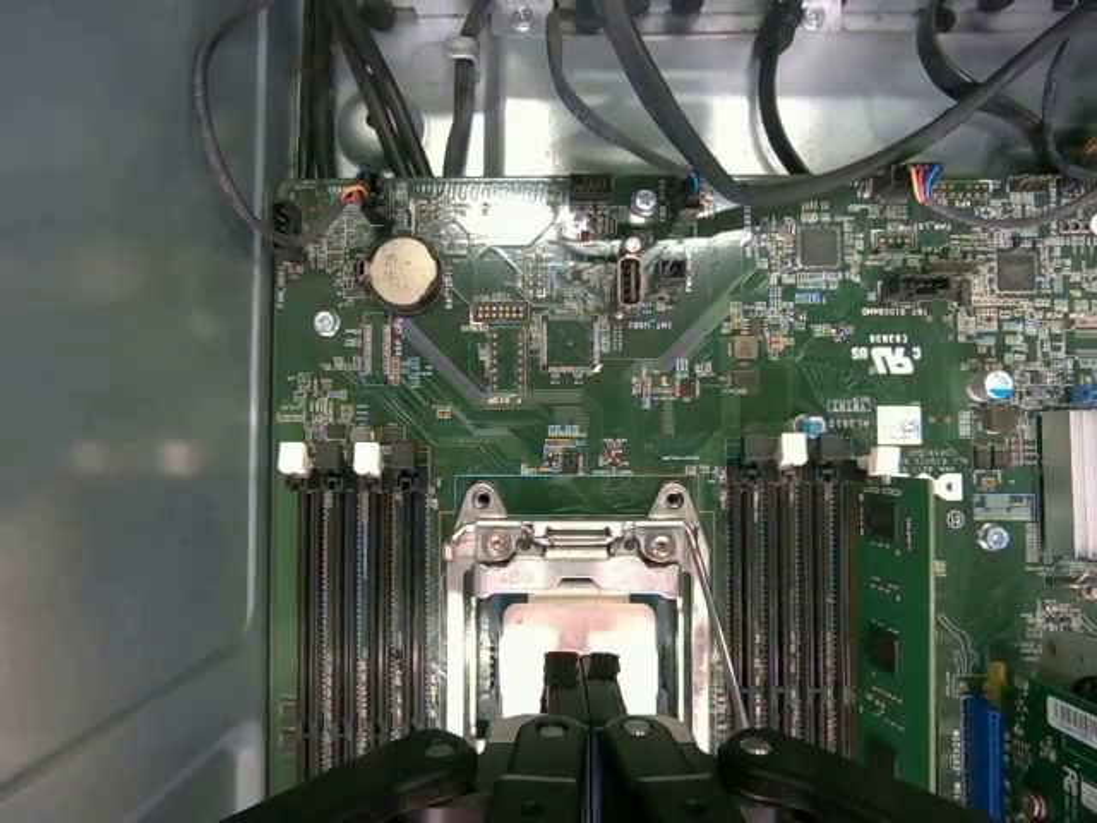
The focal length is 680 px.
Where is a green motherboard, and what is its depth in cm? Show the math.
Location: (588, 364)
Endpoints: (273, 484), (1041, 503)
Apparent span = √((1041 − 273)² + (503 − 484)²) = 768 px
Physical span ≈ 22.4 cm
Depth = focal length × physical span / apparent span = 680 × 22.4 / 768 = 19.8 cm
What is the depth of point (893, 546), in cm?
17.4
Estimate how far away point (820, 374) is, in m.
0.20
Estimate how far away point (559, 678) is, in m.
0.14
